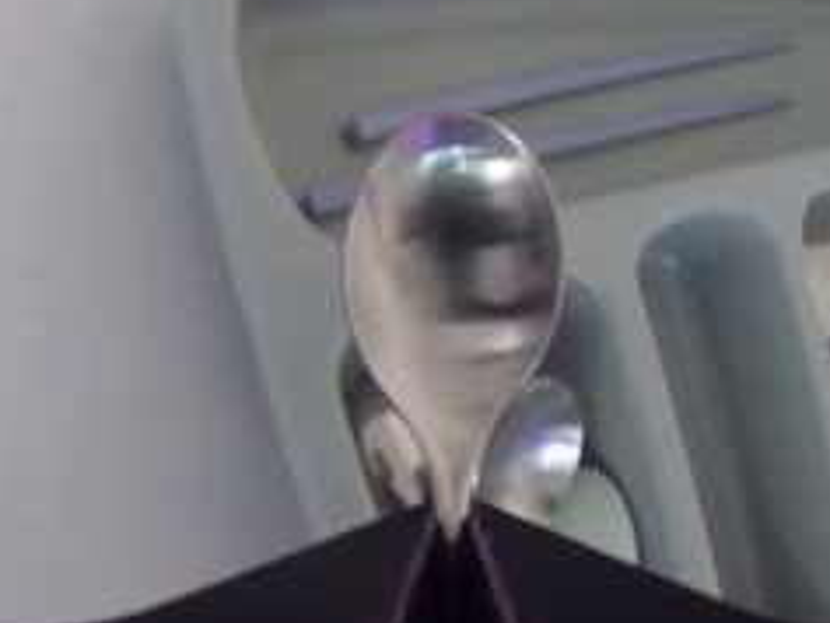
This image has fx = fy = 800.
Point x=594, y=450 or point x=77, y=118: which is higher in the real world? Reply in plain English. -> Of point x=594, y=450 and point x=77, y=118, point x=594, y=450 is higher.
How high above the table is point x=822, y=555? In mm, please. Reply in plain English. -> Relative to the table, the height of point x=822, y=555 is 37 millimetres.
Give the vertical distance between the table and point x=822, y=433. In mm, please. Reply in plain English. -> Point x=822, y=433 is 44 millimetres above the table.
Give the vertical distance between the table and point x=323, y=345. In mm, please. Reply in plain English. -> Point x=323, y=345 is 33 millimetres above the table.
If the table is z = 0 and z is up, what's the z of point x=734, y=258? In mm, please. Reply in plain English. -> Measured up from the table, point x=734, y=258 is at 34 millimetres.
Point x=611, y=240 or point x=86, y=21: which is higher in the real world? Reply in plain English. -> The one that's higher is point x=611, y=240.
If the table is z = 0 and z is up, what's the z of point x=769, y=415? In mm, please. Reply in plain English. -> Relative to the table, the height of point x=769, y=415 is 32 millimetres.
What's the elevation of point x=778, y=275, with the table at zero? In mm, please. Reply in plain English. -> Measured up from the table, point x=778, y=275 is at 44 millimetres.
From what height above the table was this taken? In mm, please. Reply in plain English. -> The lens's height over the table is 172 millimetres.
